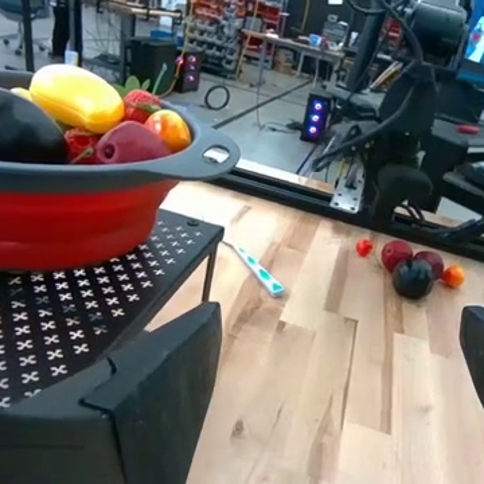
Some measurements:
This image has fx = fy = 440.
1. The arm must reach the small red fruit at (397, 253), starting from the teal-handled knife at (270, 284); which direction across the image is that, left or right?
right
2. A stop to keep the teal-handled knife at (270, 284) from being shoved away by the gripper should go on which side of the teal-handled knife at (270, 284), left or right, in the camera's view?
left
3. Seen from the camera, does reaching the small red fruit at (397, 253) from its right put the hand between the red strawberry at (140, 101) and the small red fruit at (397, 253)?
no
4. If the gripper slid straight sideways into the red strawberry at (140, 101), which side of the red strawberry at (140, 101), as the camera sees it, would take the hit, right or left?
right
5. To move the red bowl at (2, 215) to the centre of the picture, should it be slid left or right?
right
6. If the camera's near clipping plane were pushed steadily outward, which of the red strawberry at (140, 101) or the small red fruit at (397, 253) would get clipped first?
the red strawberry
